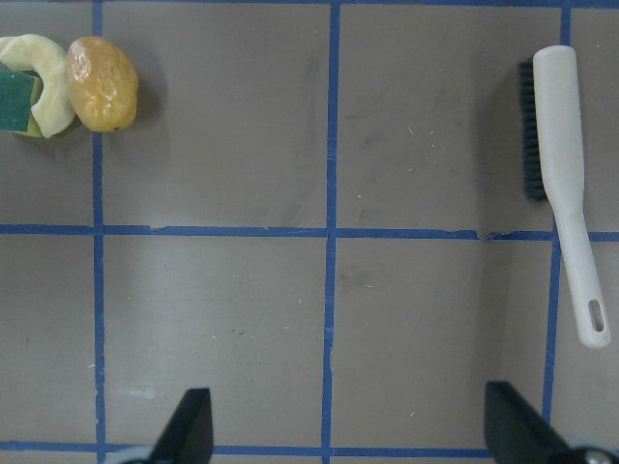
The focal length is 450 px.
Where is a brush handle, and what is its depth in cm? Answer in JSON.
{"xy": [555, 76], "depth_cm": 40.5}
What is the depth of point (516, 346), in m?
0.477
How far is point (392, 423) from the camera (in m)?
0.483
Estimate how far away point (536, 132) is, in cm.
45.8
